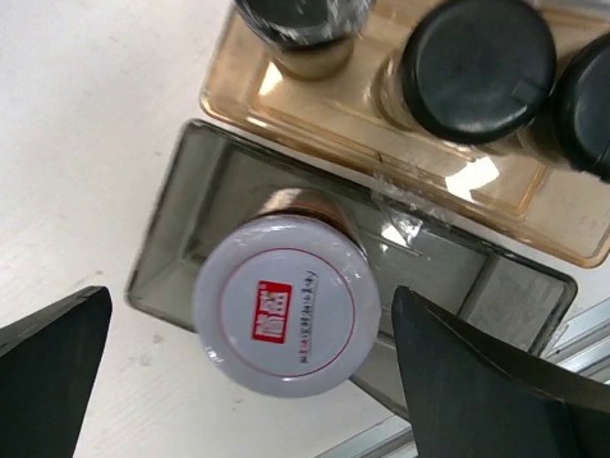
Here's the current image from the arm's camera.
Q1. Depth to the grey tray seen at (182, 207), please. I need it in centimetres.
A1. 20.3

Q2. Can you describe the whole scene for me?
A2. Two see-through plastic trays, one greyish and one amber, sit side by side on a pale surface. A jar with a white lid bearing a red label stands in the greyish tray between two dark gripper fingers, and jars with black lids stand in the amber one. A strip of metal rail shows at the lower right.

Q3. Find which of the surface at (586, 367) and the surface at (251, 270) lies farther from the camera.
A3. surface at (586, 367)

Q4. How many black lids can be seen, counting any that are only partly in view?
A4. Three black lids

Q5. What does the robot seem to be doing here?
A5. It seems to be picking up a jar from a tray or setting it down there.

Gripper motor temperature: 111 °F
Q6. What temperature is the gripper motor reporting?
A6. The gripper motor is reporting 111 °F.

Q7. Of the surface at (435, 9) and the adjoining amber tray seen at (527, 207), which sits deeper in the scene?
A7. adjoining amber tray seen at (527, 207)

